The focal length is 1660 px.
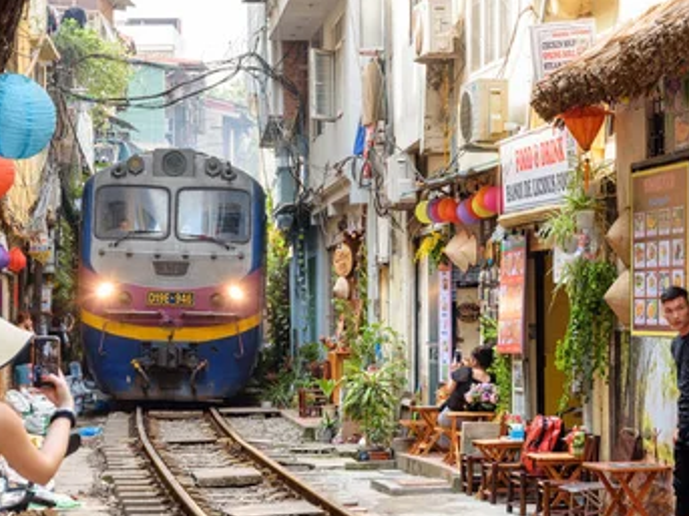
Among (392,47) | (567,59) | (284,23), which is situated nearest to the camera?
(567,59)

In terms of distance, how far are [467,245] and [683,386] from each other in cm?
856

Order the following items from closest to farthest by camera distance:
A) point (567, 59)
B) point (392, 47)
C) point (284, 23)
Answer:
point (567, 59) → point (392, 47) → point (284, 23)

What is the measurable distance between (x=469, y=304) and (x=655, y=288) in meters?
8.42

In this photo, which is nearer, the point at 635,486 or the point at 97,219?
the point at 635,486

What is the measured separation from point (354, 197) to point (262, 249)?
2089mm

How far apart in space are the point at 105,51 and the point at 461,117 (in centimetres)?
2668

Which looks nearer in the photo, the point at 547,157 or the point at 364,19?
the point at 547,157

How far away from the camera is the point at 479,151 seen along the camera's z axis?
718 inches

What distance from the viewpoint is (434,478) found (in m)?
17.9

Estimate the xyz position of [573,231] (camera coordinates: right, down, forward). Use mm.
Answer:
(1978, -226, 14326)

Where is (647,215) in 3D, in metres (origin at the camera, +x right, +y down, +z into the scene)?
(2.35, -0.33, 12.85)

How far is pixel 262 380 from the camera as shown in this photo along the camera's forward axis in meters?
34.6

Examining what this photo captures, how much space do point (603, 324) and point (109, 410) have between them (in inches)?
680

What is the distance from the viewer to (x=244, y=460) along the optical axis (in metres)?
20.4

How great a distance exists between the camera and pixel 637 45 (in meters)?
10.8

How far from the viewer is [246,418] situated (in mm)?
28275

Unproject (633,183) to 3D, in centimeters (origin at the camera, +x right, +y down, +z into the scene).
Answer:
(230, -59, 1317)

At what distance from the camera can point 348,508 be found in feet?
50.0

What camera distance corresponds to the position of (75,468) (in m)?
19.7

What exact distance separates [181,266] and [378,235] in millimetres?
3167

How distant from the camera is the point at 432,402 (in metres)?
22.8

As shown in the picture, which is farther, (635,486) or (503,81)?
(503,81)
